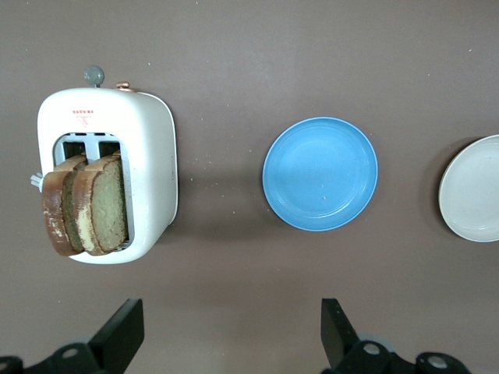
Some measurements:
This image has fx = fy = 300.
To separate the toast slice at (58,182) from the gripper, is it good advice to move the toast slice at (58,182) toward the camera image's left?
yes
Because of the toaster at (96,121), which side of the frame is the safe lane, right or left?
right
